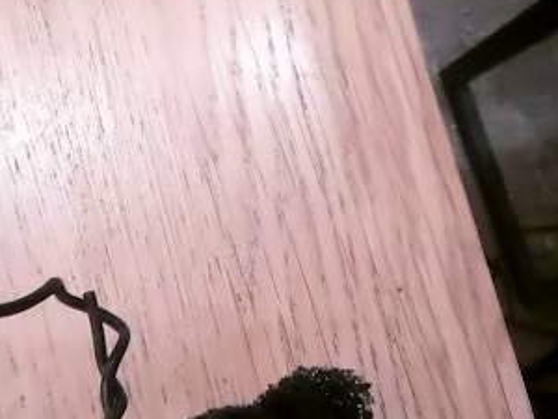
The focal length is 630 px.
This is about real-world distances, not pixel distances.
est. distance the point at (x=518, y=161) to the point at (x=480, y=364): 23.2 in
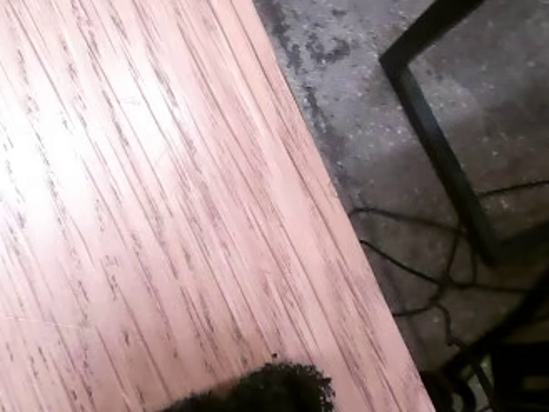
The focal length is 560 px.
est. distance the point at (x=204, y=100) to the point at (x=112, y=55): 0.7 in
